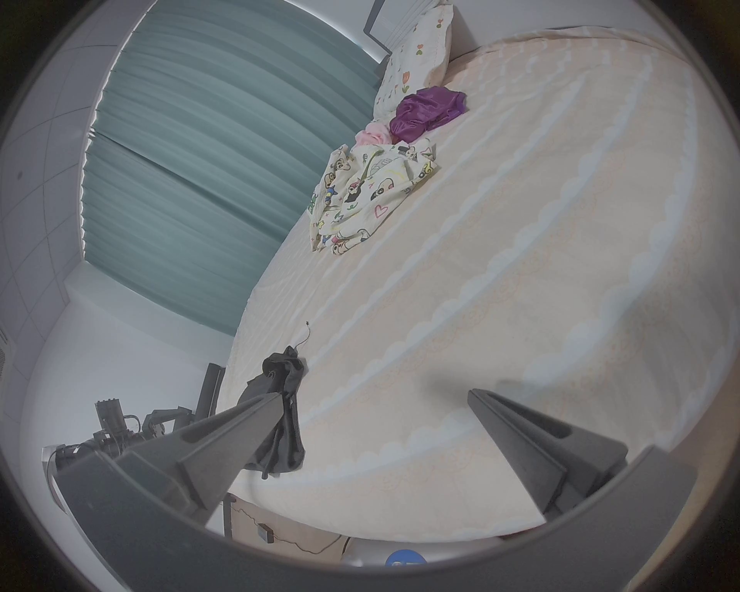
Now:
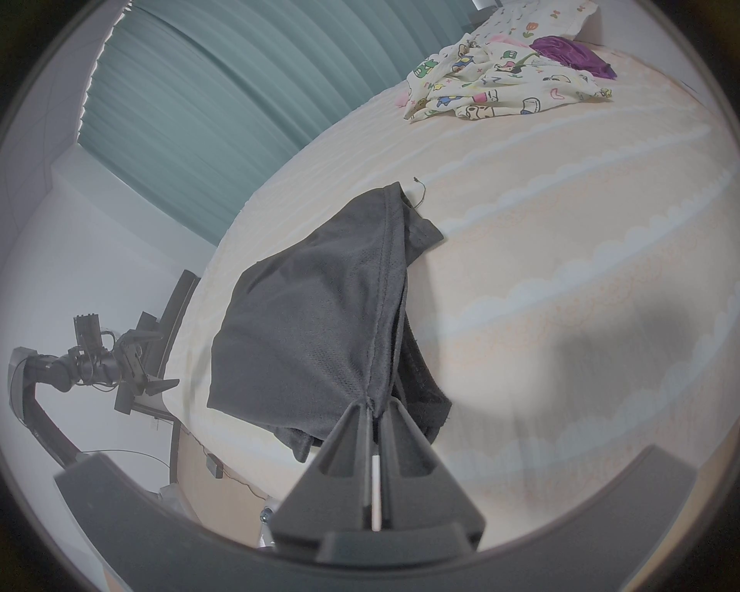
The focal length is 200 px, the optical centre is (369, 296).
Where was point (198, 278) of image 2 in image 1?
[223, 369]
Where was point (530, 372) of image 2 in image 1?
[319, 440]
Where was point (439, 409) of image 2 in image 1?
[299, 453]
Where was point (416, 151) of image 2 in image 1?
[313, 291]
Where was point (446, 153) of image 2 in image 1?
[321, 296]
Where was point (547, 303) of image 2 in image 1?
[326, 410]
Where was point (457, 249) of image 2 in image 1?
[310, 378]
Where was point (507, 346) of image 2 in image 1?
[315, 428]
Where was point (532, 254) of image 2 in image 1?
[327, 383]
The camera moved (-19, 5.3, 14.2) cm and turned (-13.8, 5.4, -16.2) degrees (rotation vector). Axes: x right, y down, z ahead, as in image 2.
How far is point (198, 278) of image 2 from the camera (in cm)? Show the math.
Same point in image 1: (223, 369)
Lens distortion: too large to triangulate
Depth by eye ≈ 187.5 cm
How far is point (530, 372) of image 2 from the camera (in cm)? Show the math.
Same point in image 1: (319, 440)
Lens distortion: too large to triangulate
Depth by eye ≈ 7.5 cm
